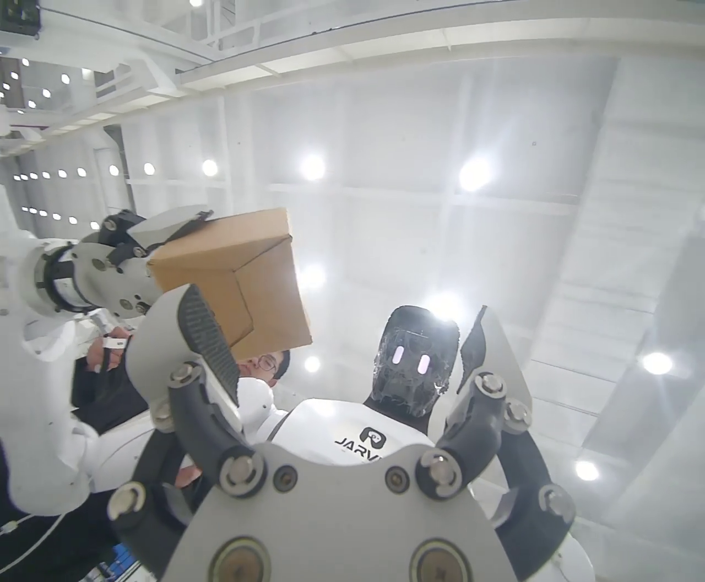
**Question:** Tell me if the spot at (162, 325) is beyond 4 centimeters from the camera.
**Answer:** yes

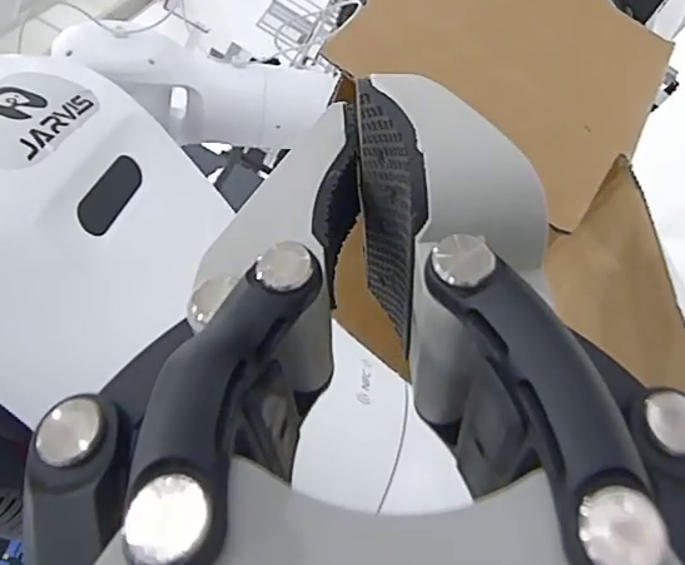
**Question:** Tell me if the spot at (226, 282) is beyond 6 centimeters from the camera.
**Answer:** yes

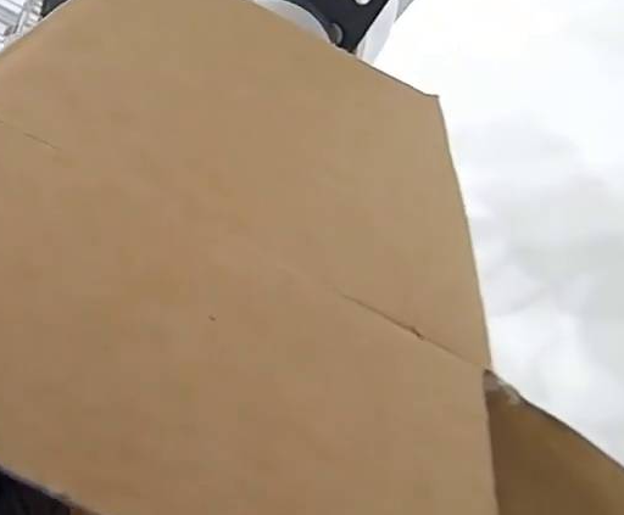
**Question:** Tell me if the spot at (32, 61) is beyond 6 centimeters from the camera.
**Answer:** yes

